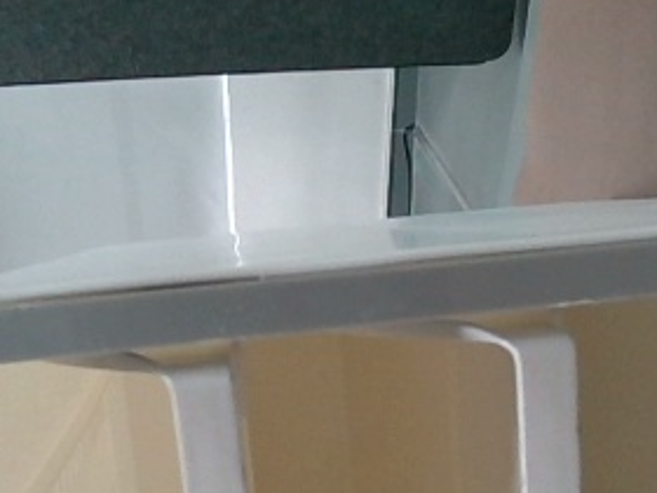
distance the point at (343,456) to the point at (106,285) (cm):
7.0
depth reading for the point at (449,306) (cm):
16.9
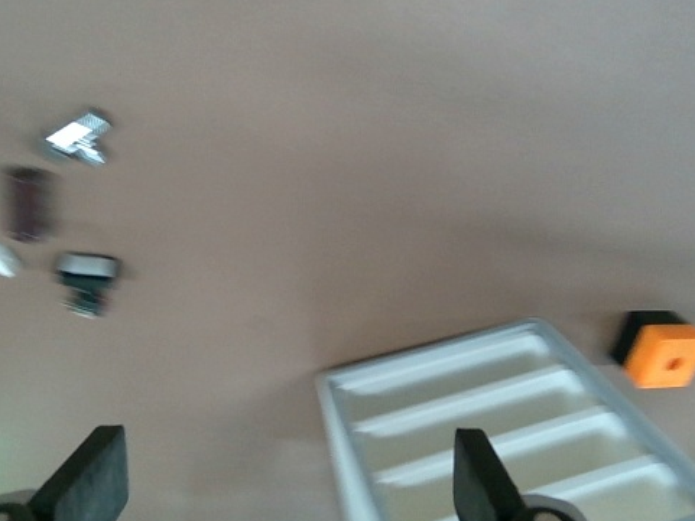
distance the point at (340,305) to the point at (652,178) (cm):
38.5
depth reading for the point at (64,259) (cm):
52.3
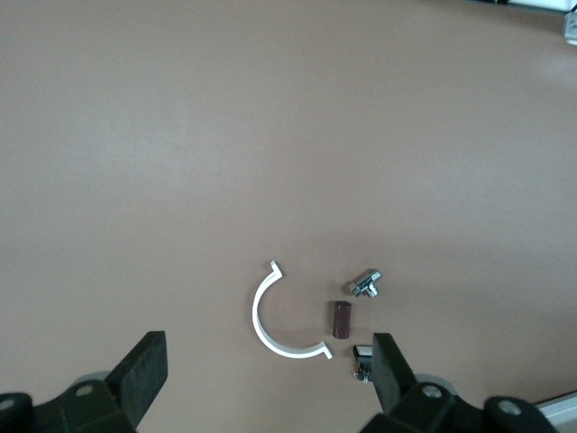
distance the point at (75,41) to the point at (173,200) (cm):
30.8
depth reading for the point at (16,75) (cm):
57.7
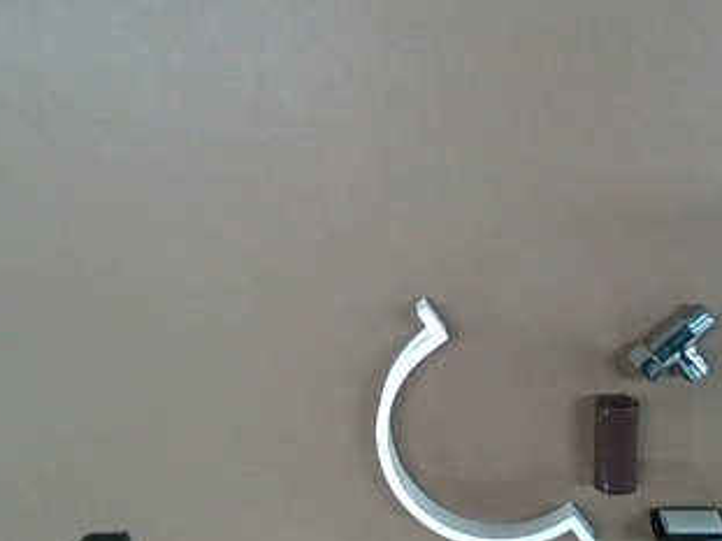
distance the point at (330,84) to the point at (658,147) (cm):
21.6
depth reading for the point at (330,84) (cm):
58.2
